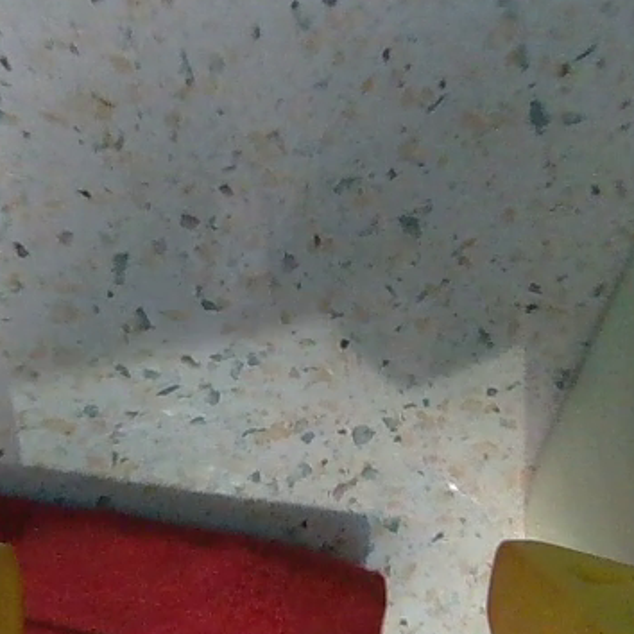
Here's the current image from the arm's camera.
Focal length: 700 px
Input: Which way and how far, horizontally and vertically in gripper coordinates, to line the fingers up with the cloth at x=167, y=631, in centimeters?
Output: Shift 1.4 cm to the left and 2.4 cm down.
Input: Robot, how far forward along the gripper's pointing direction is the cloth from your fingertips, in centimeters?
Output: About 1.1 cm.
